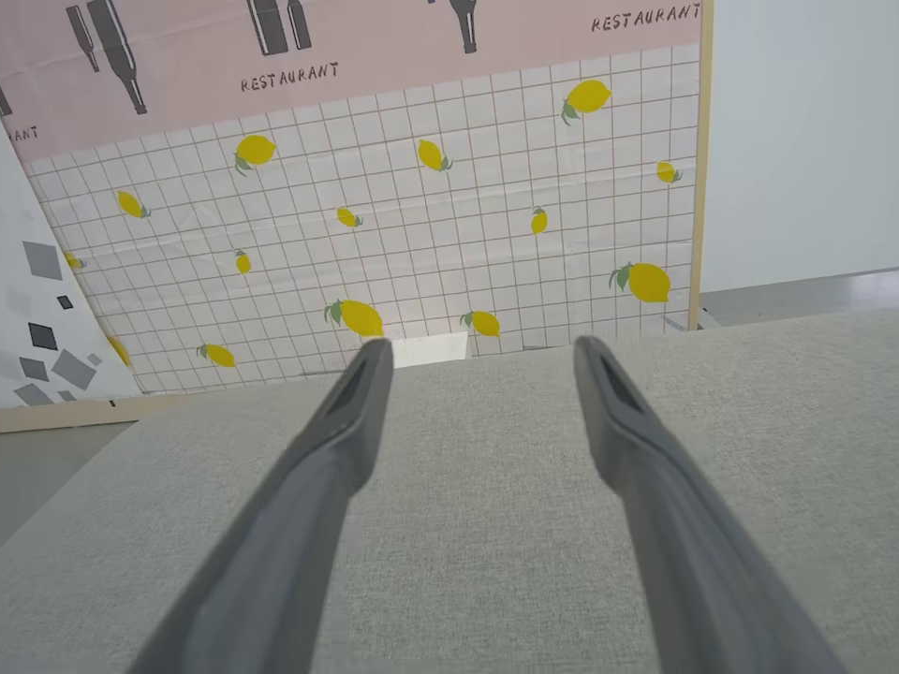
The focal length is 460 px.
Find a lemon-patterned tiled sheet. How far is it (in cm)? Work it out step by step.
Pixel: (468, 204)
Opposite edges: (76, 273), (694, 187)
Span in the image = sqrt((694 - 76)^2 + (273 - 187)^2) = 624 px
True span ≈ 124.6 cm
Distance from the camera = focal length * true span / span in the image = 460 * 124.6 / 624 = 91.9 cm
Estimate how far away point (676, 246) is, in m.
0.866
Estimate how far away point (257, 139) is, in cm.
80.7
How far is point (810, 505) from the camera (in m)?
0.228
